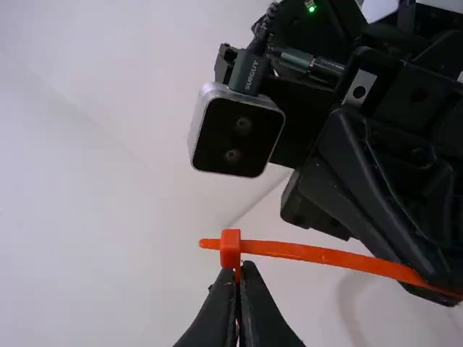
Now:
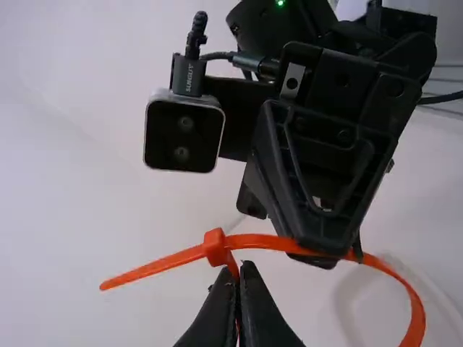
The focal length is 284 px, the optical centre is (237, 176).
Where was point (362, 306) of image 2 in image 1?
[366, 301]
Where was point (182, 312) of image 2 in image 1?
[187, 299]
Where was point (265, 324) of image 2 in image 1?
on the gripper
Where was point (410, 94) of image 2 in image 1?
moved
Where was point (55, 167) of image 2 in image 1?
[66, 151]
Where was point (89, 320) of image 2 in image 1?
[99, 302]
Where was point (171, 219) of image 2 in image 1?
[177, 207]
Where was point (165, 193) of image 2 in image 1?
[172, 182]
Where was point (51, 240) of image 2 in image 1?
[62, 223]
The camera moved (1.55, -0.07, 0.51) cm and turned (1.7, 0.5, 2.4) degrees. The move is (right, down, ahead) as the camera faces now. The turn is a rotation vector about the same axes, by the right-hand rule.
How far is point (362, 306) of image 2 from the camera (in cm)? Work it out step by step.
In image 1: (366, 301)
Lens distortion: small
With the camera's turn undone = (366, 301) rotated by (-1.7, -0.5, -2.4) degrees = (370, 305)
Parallax in x = 370 − 362 = 8 px, too small to triangulate
Estimated depth ≈ 44.7 cm
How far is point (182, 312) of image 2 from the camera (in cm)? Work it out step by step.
In image 1: (187, 299)
Lens distortion: small
With the camera's turn undone = (187, 299) rotated by (-1.7, -0.5, -2.4) degrees = (189, 311)
Parallax in x = 189 − 182 = 7 px, too small to triangulate
Estimated depth ≈ 62.3 cm
